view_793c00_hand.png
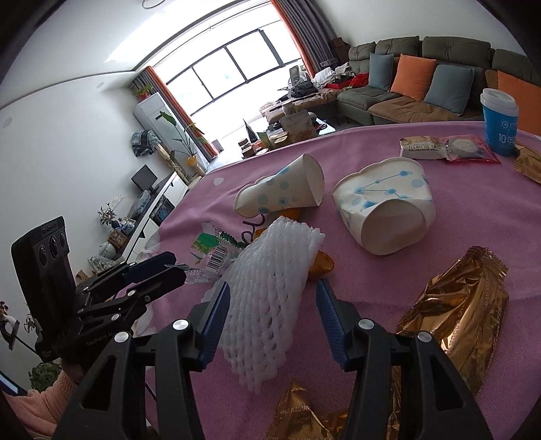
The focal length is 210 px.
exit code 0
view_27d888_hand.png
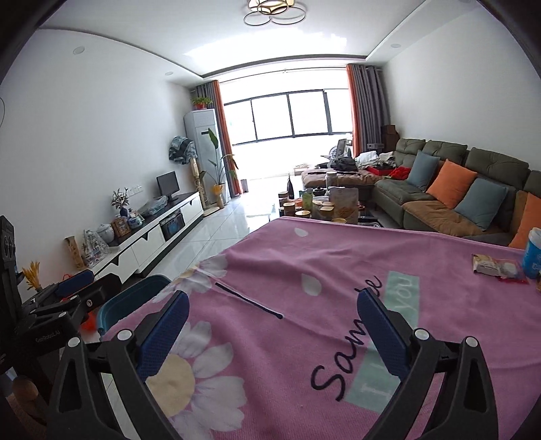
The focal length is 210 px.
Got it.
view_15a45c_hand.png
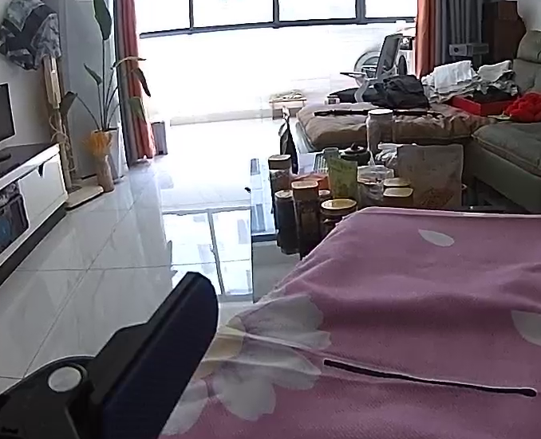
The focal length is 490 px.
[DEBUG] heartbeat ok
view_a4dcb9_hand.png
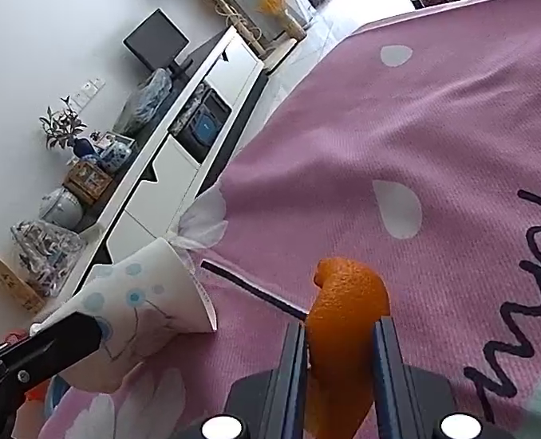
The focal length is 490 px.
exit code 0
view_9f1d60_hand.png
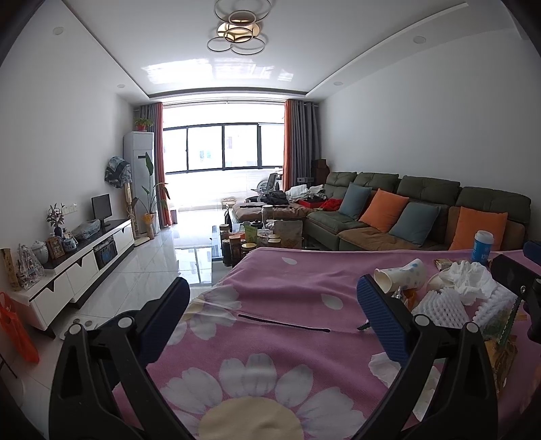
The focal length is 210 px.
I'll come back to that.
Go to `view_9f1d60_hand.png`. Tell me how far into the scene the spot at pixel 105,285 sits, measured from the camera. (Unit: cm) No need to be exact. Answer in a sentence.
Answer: I'd estimate 143 centimeters.
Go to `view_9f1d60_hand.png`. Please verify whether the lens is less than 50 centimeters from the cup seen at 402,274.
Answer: Yes.
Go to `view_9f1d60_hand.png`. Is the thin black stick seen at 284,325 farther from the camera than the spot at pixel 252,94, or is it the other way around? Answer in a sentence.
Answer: The spot at pixel 252,94 is the farther one.
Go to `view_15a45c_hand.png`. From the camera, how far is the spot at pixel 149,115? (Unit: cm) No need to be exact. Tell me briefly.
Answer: 387 centimeters from the camera.
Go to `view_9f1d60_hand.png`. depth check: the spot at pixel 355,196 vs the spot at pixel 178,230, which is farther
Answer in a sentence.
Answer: That's the spot at pixel 178,230.
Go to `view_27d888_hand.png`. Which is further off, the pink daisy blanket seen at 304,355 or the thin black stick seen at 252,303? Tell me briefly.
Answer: The thin black stick, by depth.
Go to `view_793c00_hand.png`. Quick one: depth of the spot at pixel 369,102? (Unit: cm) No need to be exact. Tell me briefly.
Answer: Close to 129 centimeters.
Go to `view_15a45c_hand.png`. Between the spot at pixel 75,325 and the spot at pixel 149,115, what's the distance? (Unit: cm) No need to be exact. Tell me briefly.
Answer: About 248 centimeters apart.
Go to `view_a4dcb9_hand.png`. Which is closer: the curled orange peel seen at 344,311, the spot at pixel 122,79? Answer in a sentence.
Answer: It's the curled orange peel seen at 344,311.
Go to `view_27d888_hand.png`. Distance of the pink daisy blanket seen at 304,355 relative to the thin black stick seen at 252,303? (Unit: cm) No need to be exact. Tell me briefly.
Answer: 10 centimeters
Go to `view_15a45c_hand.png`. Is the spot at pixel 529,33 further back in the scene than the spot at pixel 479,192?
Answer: Yes.
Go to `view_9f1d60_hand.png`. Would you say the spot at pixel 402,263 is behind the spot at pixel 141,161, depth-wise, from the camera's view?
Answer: No.
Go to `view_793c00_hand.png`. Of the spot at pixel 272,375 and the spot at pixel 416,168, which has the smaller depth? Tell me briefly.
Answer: the spot at pixel 272,375
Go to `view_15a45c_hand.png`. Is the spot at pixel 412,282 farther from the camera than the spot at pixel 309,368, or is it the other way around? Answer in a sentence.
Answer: The spot at pixel 412,282 is further.
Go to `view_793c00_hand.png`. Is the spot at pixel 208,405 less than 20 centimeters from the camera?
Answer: Yes.
